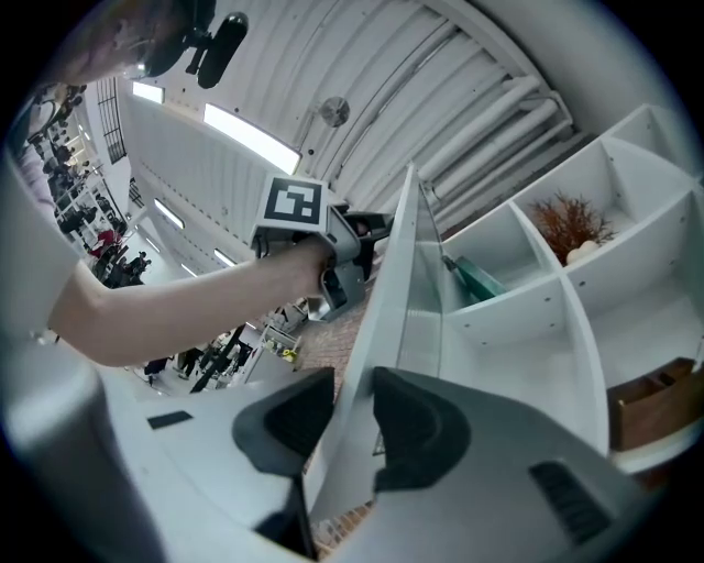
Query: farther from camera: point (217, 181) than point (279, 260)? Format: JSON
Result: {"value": true}
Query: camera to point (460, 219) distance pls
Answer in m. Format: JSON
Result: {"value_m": 1.06}
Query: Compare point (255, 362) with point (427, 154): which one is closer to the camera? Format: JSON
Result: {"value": "point (427, 154)"}
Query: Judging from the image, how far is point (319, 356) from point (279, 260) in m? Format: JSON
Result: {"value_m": 1.85}
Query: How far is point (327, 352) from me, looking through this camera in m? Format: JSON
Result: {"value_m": 1.67}
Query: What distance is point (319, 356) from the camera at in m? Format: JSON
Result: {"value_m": 1.78}
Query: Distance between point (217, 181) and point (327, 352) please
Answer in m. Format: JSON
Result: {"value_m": 2.93}
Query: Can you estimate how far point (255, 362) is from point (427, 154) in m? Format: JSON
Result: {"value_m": 2.90}
